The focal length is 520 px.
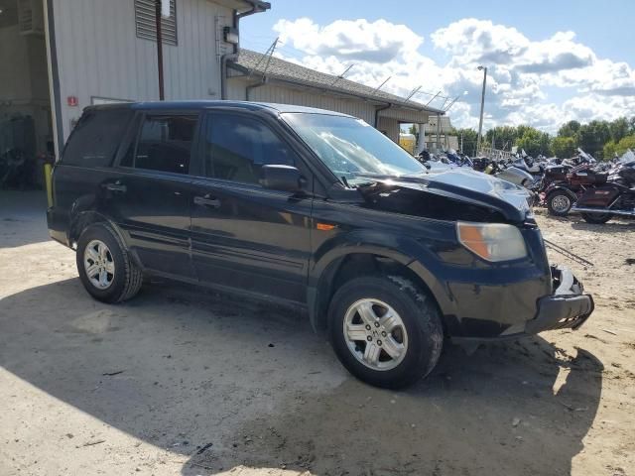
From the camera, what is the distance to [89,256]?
496 cm

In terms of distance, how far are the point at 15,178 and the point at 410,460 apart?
16041mm

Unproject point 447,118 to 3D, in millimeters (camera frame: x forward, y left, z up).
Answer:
(40562, -10186, 9334)

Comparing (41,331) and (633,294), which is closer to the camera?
(41,331)

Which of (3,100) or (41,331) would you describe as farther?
(3,100)

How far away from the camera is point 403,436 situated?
2.90 metres

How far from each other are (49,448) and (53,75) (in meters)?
8.40

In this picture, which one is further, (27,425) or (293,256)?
(293,256)

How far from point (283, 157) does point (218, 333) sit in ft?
5.28

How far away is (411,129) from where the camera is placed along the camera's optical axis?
44188 mm

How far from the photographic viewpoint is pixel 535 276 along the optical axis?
10.3 feet

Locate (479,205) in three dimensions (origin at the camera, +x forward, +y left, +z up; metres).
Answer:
(3.15, -0.98, 0.20)

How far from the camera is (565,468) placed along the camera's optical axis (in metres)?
2.65

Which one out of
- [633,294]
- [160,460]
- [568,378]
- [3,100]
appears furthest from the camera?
[3,100]

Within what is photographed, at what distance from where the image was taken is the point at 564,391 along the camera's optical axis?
345 centimetres

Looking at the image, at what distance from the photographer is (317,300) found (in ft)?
11.9

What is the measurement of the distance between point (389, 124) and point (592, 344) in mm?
18745

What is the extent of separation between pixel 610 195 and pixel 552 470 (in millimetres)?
9502

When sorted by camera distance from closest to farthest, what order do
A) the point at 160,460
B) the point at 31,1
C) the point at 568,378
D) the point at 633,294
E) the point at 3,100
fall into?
the point at 160,460 < the point at 568,378 < the point at 633,294 < the point at 31,1 < the point at 3,100

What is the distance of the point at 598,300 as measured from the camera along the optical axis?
537cm

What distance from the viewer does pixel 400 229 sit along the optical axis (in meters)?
3.25

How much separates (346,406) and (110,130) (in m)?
3.42

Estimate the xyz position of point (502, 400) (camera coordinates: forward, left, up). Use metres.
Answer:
(3.33, -1.18, -1.04)
